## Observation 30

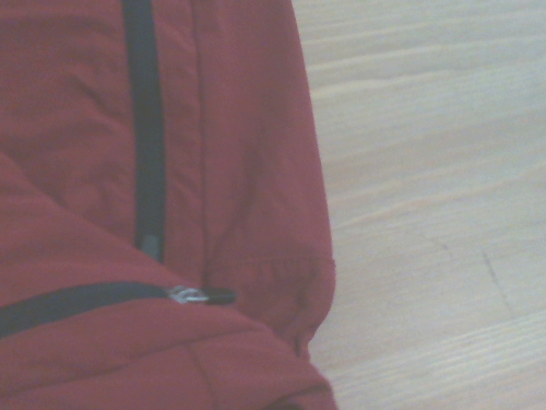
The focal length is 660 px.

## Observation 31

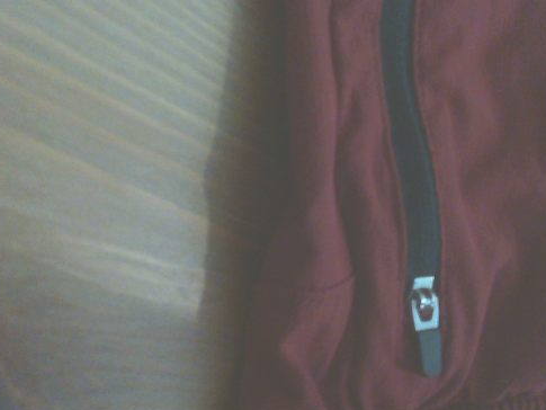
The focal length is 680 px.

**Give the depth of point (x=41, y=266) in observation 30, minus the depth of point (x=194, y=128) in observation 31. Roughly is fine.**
6 centimeters

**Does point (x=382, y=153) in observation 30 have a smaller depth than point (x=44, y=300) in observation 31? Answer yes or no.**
No

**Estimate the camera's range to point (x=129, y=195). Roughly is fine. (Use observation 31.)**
12 centimeters

